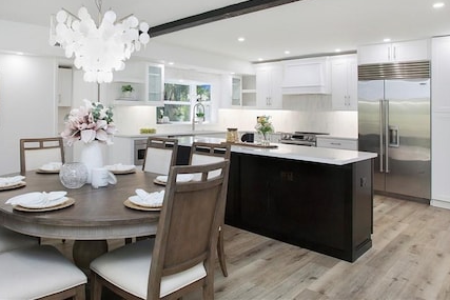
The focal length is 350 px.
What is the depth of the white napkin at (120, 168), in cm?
304.4
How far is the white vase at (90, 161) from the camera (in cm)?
246.9
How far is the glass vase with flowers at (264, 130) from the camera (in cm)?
394.1
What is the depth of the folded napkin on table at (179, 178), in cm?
258.8
